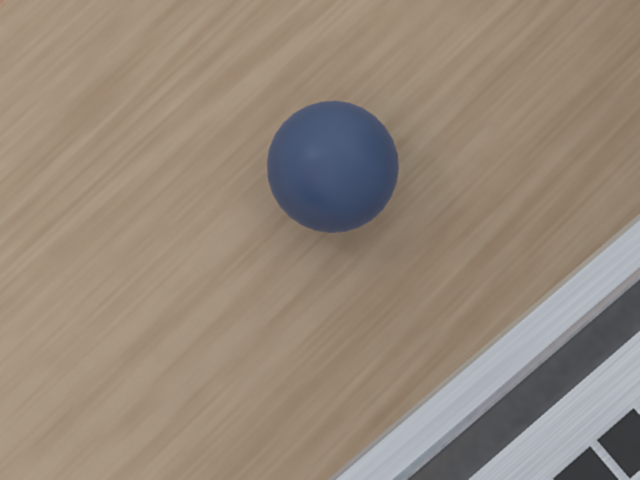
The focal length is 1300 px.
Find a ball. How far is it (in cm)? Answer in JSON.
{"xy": [332, 166], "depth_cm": 39.9}
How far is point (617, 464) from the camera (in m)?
0.42
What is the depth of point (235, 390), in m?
0.43
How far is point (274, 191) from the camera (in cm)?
41.4
